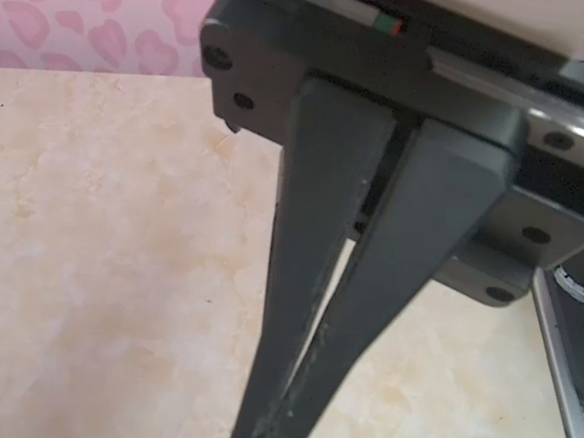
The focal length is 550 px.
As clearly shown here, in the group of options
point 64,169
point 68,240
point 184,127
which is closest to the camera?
point 68,240

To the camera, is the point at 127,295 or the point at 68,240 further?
the point at 68,240

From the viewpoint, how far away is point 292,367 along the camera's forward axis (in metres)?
0.110

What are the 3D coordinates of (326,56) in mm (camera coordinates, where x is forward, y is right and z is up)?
(116, 6, 31)

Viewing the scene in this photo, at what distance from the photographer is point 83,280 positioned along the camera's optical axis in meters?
0.460

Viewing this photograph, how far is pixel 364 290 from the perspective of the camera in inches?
4.29

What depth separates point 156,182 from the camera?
54.5cm

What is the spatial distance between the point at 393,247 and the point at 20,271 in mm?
443

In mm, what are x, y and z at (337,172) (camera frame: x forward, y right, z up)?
(112, 8, 9)

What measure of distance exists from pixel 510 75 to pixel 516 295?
6.0 centimetres

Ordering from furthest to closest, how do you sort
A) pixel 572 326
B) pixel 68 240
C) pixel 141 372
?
pixel 68 240 > pixel 572 326 > pixel 141 372

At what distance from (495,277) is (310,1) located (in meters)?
0.084

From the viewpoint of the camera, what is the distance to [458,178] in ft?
0.360

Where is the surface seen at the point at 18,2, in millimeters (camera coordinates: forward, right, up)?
(696, -362, 265)

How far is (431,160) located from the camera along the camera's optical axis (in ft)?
0.361

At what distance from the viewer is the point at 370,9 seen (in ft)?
0.401

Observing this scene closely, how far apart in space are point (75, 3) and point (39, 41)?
0.271 feet

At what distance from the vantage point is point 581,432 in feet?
1.254

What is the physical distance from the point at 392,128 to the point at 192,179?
45.3cm

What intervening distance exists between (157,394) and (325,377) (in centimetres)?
31.6

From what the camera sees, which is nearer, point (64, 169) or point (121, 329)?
point (121, 329)

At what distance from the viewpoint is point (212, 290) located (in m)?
0.455

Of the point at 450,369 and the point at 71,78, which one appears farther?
the point at 71,78
